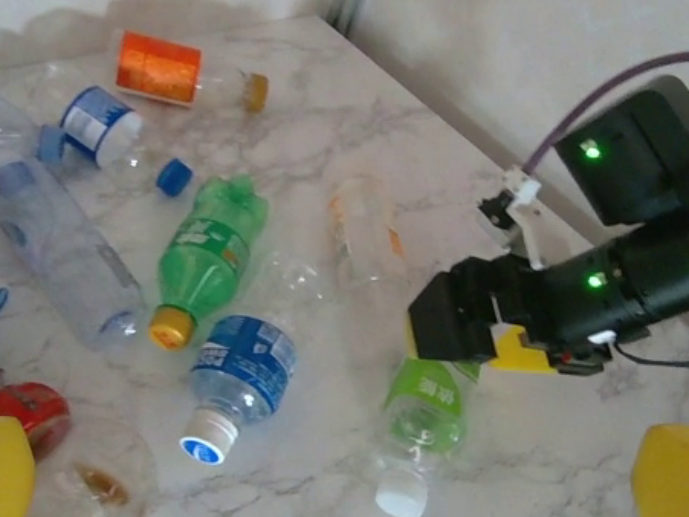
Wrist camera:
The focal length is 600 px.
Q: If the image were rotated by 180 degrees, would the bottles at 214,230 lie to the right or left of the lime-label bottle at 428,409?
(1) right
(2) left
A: (1)
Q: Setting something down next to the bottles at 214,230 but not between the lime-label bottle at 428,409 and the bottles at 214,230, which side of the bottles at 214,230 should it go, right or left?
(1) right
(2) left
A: (2)
